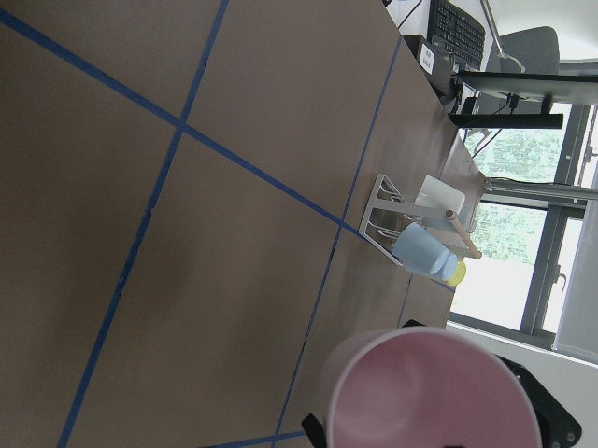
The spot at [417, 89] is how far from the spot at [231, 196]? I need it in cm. 58.3
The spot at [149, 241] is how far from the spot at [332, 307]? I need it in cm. 43.8
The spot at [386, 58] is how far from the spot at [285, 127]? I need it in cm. 32.5
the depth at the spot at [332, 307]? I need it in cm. 83.5
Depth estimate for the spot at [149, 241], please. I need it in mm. 492
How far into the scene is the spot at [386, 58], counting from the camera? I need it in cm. 83.7
